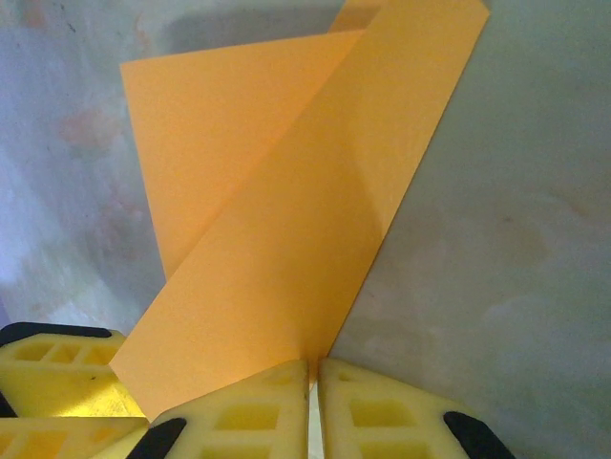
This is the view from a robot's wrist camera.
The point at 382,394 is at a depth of 0.071 meters.
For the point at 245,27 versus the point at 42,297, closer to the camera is the point at 245,27.
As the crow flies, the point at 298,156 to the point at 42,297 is 0.333 meters.
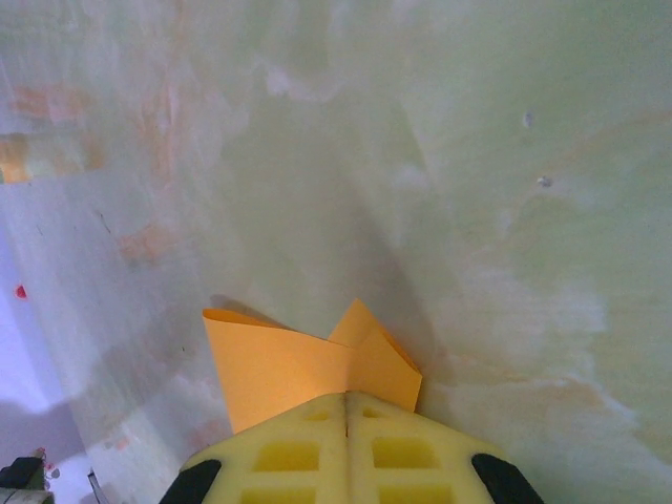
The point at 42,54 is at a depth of 0.190 meters.
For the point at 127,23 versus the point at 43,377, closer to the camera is the point at 127,23.
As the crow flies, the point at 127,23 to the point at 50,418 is 0.730 meters.
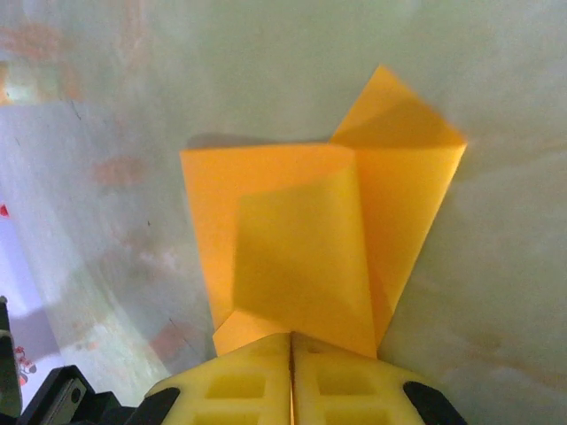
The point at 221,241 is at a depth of 0.103 meters.
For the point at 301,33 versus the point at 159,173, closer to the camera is the point at 301,33.
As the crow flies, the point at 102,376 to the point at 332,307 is 0.352 meters.
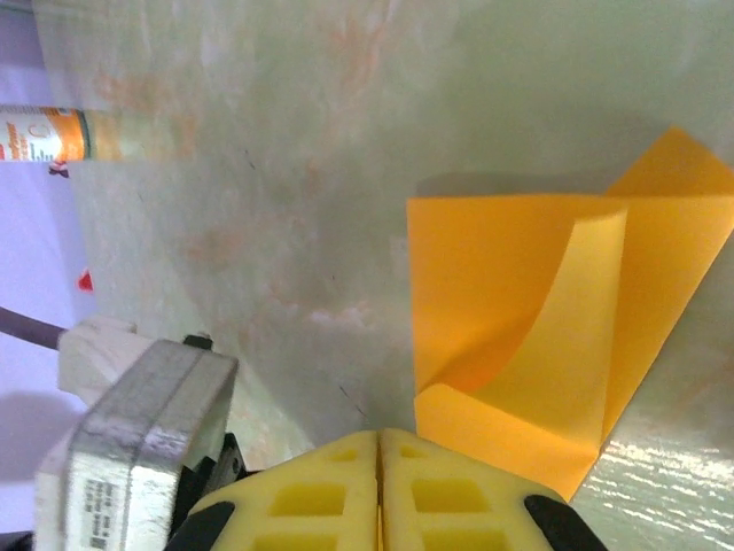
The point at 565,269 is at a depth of 0.103 meters.
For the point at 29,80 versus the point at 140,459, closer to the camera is the point at 140,459.
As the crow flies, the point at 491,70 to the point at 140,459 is 0.122 meters.
